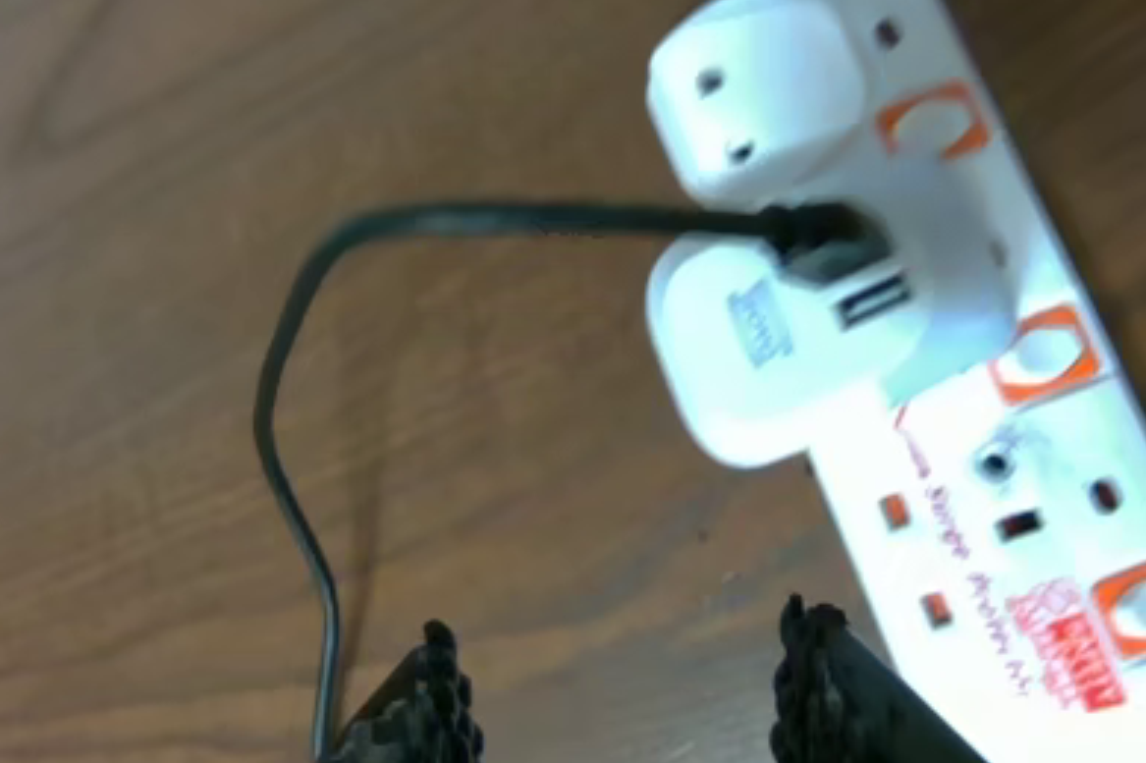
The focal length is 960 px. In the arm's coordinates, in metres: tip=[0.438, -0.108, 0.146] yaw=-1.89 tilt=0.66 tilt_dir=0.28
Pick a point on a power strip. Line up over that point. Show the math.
Power strip: at (1026, 543)
Where the gripper would land: (848, 568)
Gap right in the image ≈ 0.040 m
Gap up in the image ≈ 0.009 m
Image right, in the arm's axes = (cos(yaw), sin(yaw)) = (cos(-1.89), sin(-1.89)) = (-0.314, -0.949)
Image up, in the arm's axes = (-sin(yaw), cos(yaw)) = (0.949, -0.314)
Move = gap right × image right + gap up × image up = 0.040 × (-0.314, -0.949) + 0.009 × (0.949, -0.314) = (-0.004, -0.041) m
Goal = tip + move = (0.438, -0.108) + (-0.004, -0.041) = (0.434, -0.149) m
Distance to move = √((-0.004)² + (-0.041)²) = 0.041 m
Lined up before moving (within 0.02 m)? 0.041 ≥ 0.02, so no
